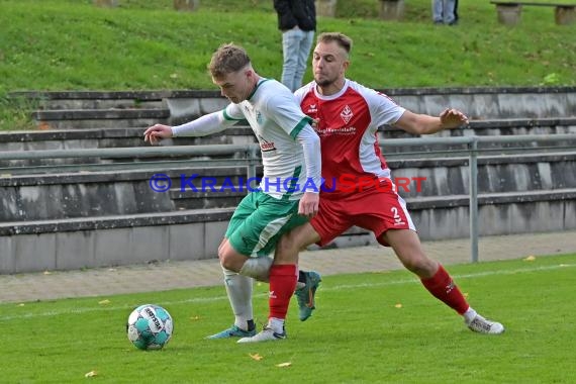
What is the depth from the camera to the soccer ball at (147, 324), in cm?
1739.1
